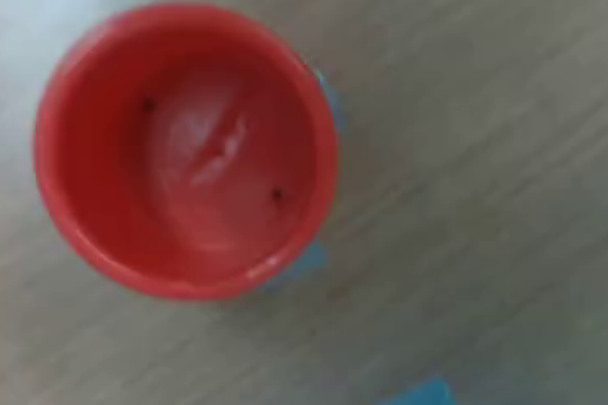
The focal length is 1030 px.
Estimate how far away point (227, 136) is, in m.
0.397
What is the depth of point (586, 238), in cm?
41.7
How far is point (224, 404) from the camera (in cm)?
42.0
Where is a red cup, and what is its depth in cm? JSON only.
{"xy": [188, 136], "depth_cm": 39.7}
